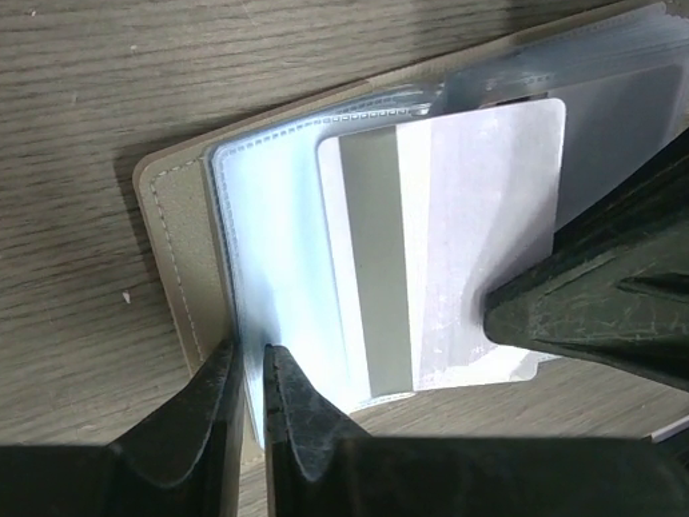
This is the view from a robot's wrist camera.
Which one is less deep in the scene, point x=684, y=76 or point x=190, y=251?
The nearer to the camera, of point x=684, y=76 and point x=190, y=251, is point x=190, y=251.

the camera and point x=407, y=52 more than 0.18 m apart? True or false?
false

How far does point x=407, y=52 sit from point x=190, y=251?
Taking depth into account, point x=190, y=251 and point x=407, y=52 are 0.068 m apart.

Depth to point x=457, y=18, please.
The camera is separated from point x=457, y=18 by 0.141 m.

